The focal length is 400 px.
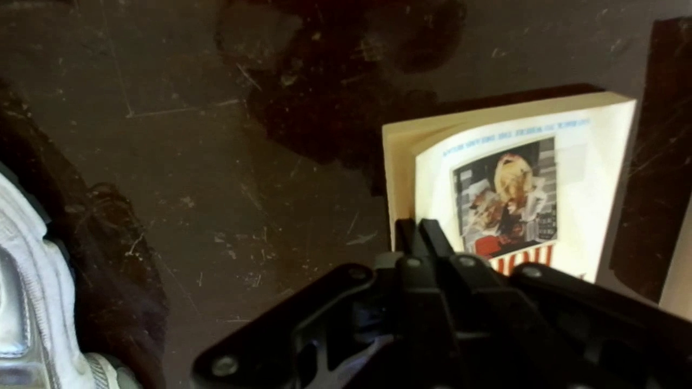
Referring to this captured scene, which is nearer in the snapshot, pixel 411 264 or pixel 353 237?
pixel 411 264

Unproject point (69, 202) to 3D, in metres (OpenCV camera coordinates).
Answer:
(-0.125, 0.002, 0.178)

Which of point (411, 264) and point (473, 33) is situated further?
point (473, 33)

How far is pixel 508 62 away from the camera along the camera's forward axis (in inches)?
6.62

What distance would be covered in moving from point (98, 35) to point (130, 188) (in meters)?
0.064

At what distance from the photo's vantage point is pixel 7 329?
0.522 ft

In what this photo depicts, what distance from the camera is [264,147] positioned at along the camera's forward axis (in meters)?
0.175

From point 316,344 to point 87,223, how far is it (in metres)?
0.142

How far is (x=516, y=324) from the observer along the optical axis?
9.1 cm

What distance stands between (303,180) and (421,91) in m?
0.066

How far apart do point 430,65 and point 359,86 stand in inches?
1.20

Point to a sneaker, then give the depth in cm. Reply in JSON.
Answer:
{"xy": [34, 286], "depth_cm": 16.9}

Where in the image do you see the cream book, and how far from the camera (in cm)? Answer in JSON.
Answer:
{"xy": [510, 189], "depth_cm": 16.6}

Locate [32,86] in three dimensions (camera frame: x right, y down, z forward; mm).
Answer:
(-123, -43, 154)

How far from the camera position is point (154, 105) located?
6.37 inches

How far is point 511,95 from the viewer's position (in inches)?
6.90

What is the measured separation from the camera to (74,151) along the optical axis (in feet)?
0.551

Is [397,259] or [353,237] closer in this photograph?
[397,259]

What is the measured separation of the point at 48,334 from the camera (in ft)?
0.582
